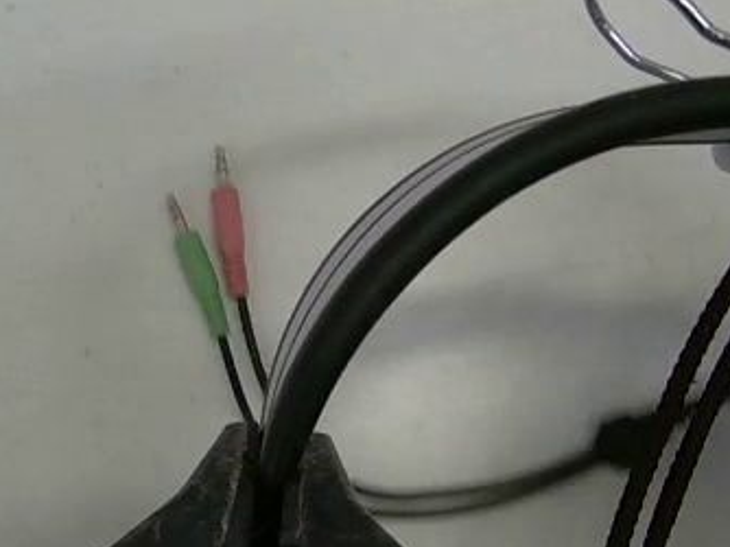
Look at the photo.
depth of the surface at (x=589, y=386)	265 millimeters
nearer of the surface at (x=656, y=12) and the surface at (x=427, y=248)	the surface at (x=427, y=248)
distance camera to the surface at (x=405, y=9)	286 millimeters
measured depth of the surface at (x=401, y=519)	254 millimeters
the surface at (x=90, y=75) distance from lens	277 millimeters
